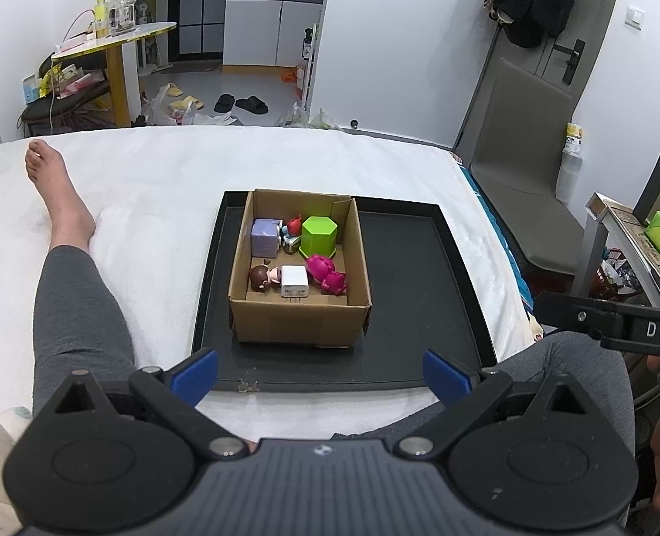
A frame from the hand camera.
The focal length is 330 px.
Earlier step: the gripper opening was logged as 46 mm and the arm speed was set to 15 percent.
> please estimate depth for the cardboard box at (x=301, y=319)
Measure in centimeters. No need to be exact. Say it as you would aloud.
Thirty-four centimetres.
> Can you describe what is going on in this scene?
A gripper with two dark jaws and blue tips is held over a bed with a white sheet, where an open container of small colourful objects rests on a dark surface. Someone in grey trousers is sitting on the bed with one bare foot visible. Behind the bed there is a table on the left, a chair on the right and footwear on the floor.
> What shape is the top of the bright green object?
A hexagon.
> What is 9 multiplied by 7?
9 multiplied by 7 is 63.
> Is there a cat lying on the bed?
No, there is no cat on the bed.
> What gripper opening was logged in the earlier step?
46 mm.
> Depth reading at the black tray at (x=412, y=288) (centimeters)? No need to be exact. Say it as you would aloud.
Fifty centimetres.
